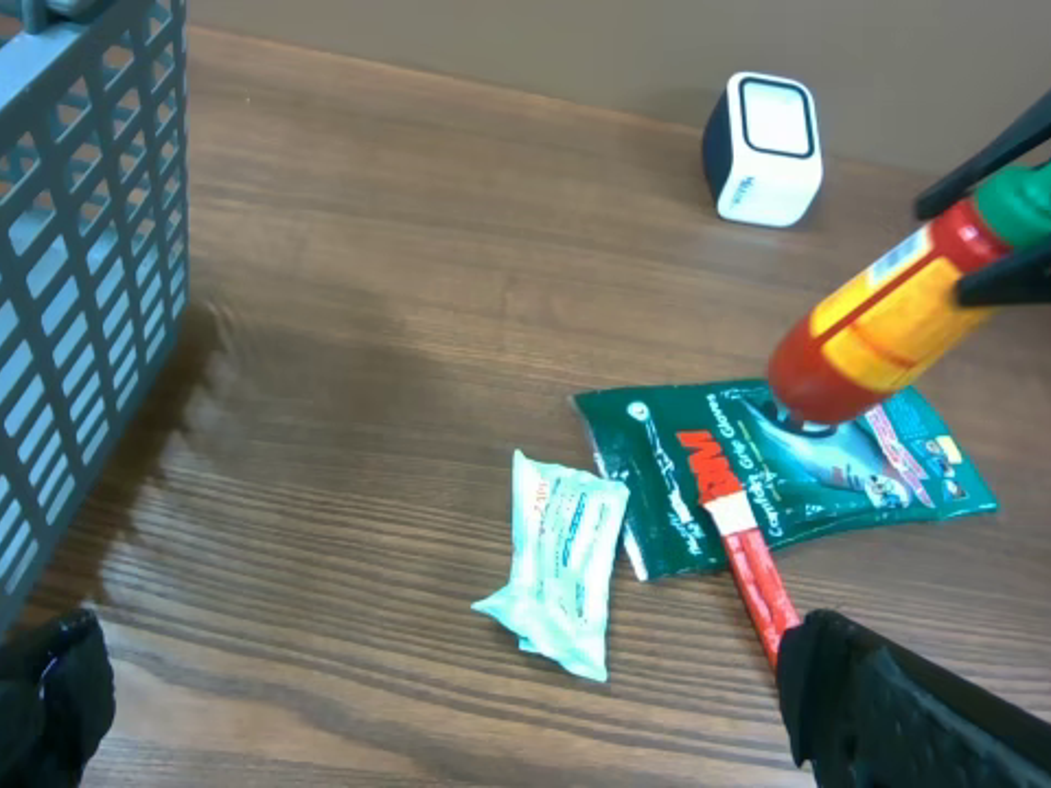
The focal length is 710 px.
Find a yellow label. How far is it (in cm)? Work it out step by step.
Location: (914, 325)
Edge pixels: (849, 376), (951, 297)
Size in the image = √((951 − 849)² + (376 − 297)²) = 129 px
Real size ≈ 6.0 cm
Depth = focal length × real size / size in the image = 710 × 6.0 / 129 = 33.0 cm
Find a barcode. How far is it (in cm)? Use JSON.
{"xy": [907, 252], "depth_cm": 32.3}
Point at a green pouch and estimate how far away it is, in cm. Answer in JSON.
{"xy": [870, 471], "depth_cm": 50.4}
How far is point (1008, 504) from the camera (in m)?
0.529
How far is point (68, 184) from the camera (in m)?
0.266
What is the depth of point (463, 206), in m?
0.619
